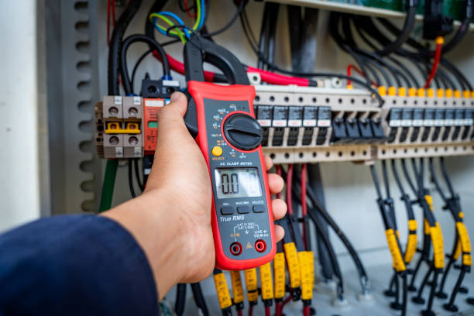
Of the rotary selector dial and the red wire at 262,73, the one farther from the camera is the red wire.
The additional distance from the camera to the black wire at 310,73, beyond the terminal block at 119,127, is 11.0 centimeters.
In this image, the depth of the spot at pixel 223,128 is roughly 27.3 centimeters.
